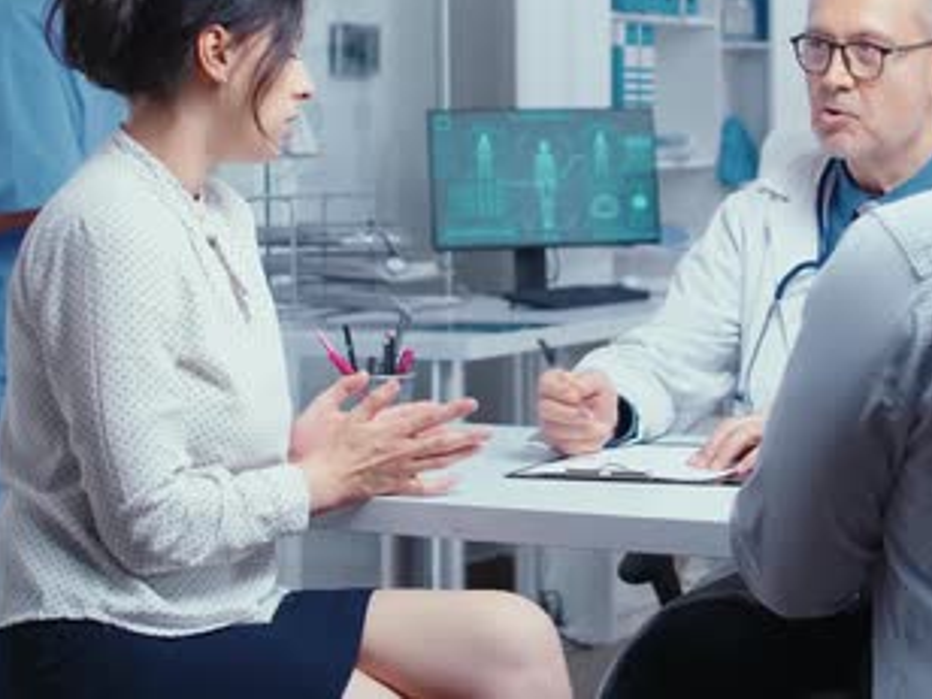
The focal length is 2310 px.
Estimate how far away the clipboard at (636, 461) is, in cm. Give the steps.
Opposite edges: (509, 472), (736, 481)
True size ≈ 24.9 cm
Size in pixels = √((736 − 509)² + (481 − 472)²) = 227 px
Depth = focal length × true size ÷ size in pixels = 2310 × 24.9 ÷ 227 = 253.4 cm
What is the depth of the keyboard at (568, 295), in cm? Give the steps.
Opposite edges: (508, 301), (649, 292)
True size ≈ 30.3 cm
Size in pixels = √((649 − 508)² + (301 − 292)²) = 141 px
Depth = focal length × true size ÷ size in pixels = 2310 × 30.3 ÷ 141 = 496.4 cm
